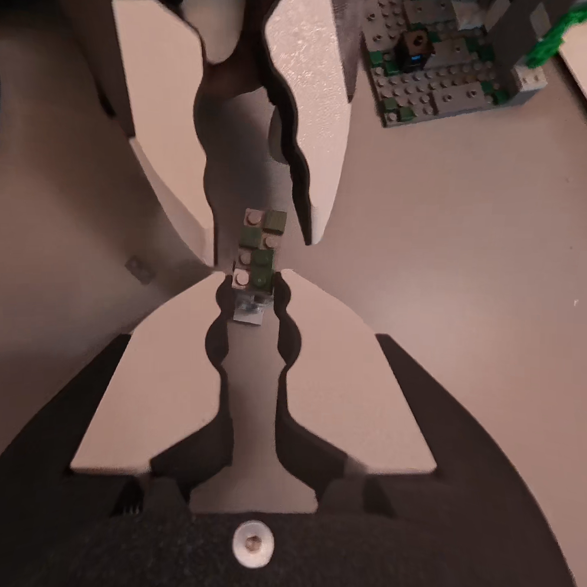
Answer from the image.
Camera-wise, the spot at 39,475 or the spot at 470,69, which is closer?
the spot at 39,475
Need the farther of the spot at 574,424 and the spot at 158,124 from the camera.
the spot at 574,424
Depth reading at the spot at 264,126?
218 millimeters
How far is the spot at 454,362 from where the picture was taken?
212 millimeters
